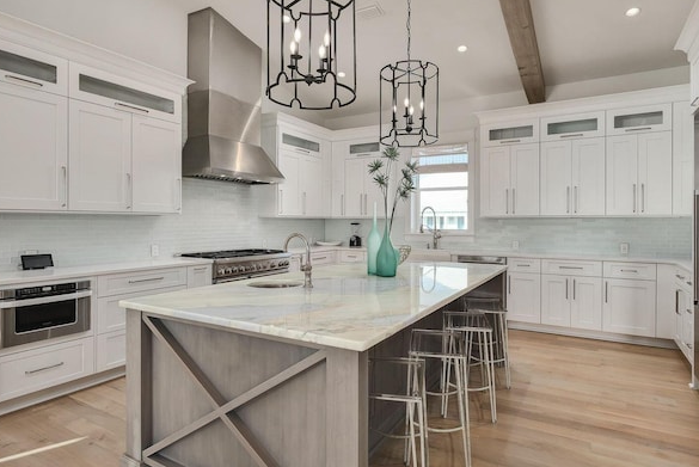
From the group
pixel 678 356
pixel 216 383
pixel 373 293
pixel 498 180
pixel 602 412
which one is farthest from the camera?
pixel 498 180

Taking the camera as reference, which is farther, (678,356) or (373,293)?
(678,356)

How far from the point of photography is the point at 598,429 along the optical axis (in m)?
2.68

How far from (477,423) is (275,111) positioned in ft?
14.3

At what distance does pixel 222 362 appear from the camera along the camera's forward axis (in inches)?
75.7

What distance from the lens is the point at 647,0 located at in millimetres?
3717

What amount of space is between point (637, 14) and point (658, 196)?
1870 millimetres

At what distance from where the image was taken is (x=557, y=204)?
5063 mm

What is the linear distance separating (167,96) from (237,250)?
199 centimetres

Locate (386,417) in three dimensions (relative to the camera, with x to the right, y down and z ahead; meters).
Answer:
(0.22, 1.10, 2.55)

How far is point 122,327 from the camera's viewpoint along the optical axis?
136 inches

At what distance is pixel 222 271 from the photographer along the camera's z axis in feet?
14.1

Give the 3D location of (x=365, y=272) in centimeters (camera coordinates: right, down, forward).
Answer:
(12, 30, 320)

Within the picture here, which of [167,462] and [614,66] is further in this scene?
[614,66]

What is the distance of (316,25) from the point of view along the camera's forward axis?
4.53 m

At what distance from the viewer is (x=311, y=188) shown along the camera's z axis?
615 cm

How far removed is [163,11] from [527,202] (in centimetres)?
464

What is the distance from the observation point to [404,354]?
2.86 metres

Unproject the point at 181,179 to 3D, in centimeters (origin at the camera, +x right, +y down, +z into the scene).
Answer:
(-170, -54, 425)

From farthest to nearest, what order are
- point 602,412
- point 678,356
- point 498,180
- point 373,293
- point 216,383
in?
point 498,180
point 678,356
point 602,412
point 373,293
point 216,383

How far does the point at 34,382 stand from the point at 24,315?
486 millimetres

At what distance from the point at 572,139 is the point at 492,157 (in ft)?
3.00
